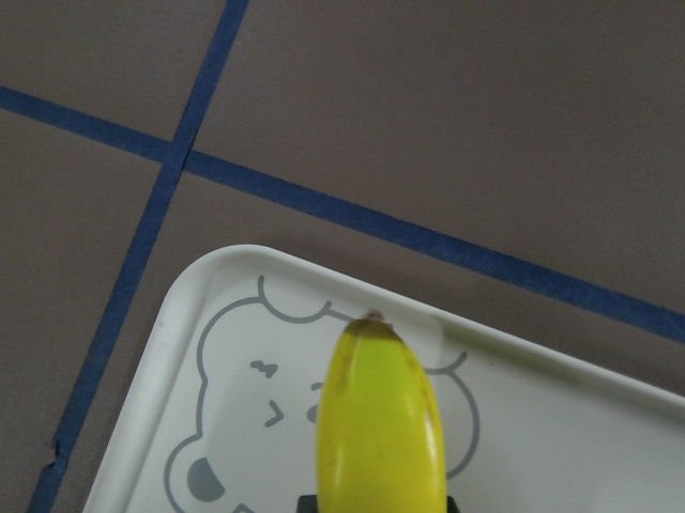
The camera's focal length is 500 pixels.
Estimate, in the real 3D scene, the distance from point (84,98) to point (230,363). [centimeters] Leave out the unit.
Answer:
13.7
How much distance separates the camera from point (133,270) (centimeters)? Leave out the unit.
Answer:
21.0
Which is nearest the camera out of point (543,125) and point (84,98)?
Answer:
point (543,125)
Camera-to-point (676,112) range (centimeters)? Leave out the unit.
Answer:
18.5
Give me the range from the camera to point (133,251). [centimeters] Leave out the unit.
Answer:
21.1
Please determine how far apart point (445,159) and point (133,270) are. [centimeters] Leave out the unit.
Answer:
13.7
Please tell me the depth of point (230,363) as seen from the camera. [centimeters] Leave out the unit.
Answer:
19.7
